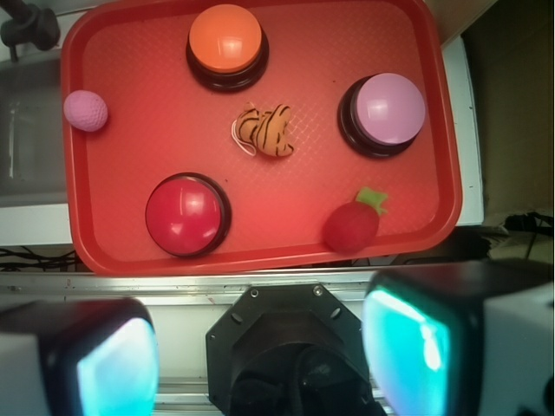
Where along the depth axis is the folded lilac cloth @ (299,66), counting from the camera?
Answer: I can't find the folded lilac cloth in this picture.
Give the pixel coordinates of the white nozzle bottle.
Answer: I can't see the white nozzle bottle here.
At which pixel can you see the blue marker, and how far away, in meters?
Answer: I can't spot any blue marker.
Find the depth of the red tray @ (96,248).
Answer: 0.282 m
Depth to pixel (465,102), please.
Answer: 0.311 m
Looking at this photo, what's the depth of pixel (443,222)?
Answer: 0.290 m
